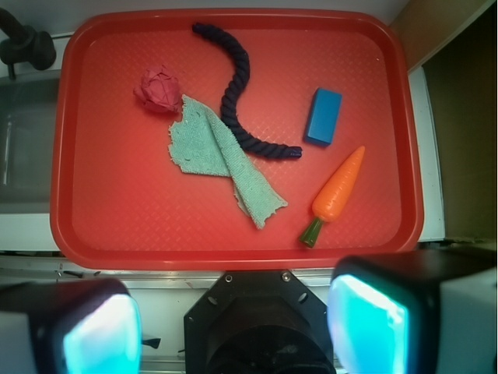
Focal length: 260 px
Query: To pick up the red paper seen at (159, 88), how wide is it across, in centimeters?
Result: Approximately 5.0 centimeters.
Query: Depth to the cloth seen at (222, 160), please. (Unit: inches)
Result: Approximately 10.9 inches.
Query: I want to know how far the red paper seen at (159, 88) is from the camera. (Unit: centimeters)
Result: Approximately 26.1 centimeters.
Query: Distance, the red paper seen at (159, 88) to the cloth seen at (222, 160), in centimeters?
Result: Approximately 9.9 centimeters.
